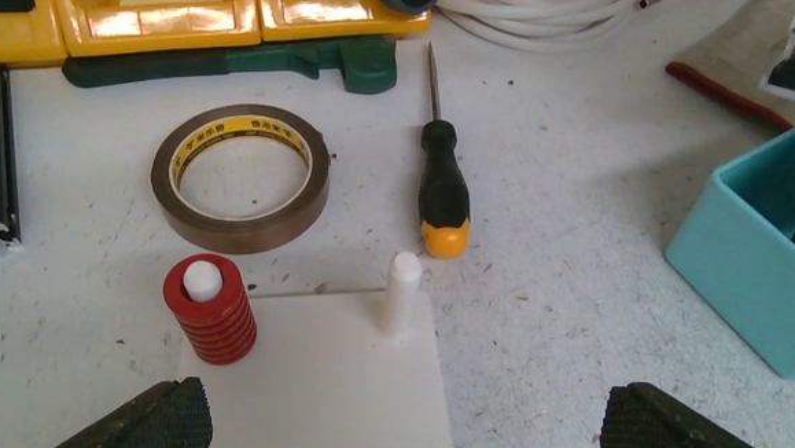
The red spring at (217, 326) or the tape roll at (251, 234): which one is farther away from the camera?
the tape roll
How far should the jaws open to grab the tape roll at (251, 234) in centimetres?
9.7 cm
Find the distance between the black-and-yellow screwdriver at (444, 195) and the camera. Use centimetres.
29.7 cm
